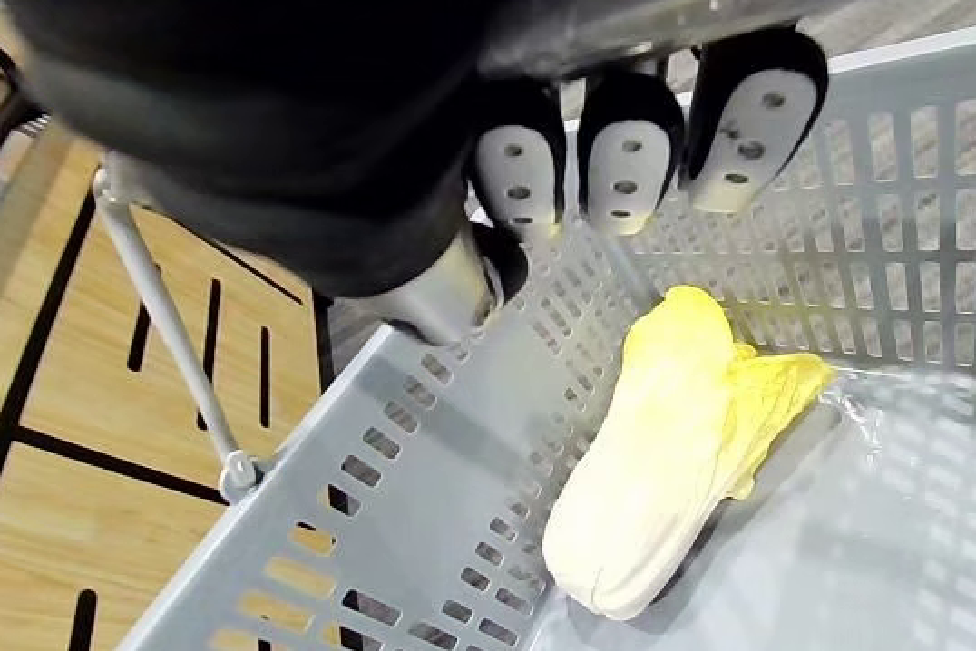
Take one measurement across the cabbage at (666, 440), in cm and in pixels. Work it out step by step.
True size ≈ 16.5 cm
Opposite edges: (559, 586), (740, 341)
Size in pixels = √((740 − 559)² + (586 − 341)²) = 305 px
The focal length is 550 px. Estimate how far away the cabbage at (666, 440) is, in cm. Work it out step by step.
Distance = focal length × true size ÷ size in pixels = 550 × 16.5 ÷ 305 = 29.8 cm
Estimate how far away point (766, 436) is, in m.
0.285
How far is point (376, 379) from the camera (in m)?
0.228
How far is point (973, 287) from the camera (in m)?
0.233
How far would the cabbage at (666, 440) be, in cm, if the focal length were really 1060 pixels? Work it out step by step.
Distance = focal length × true size ÷ size in pixels = 1060 × 16.5 ÷ 305 = 57.3 cm
